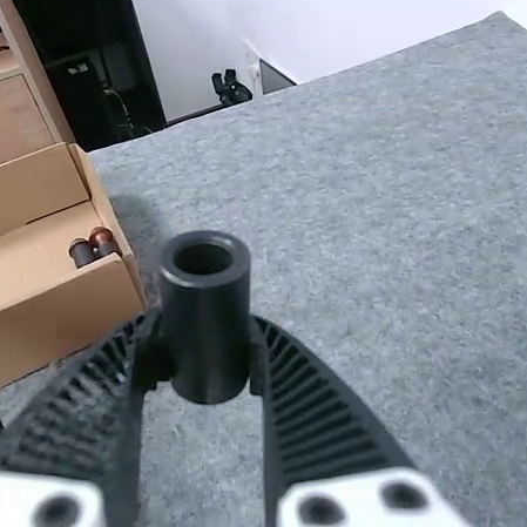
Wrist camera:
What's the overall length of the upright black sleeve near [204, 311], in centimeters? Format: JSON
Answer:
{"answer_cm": 4.3}
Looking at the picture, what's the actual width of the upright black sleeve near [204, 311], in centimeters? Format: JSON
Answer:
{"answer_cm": 2.0}
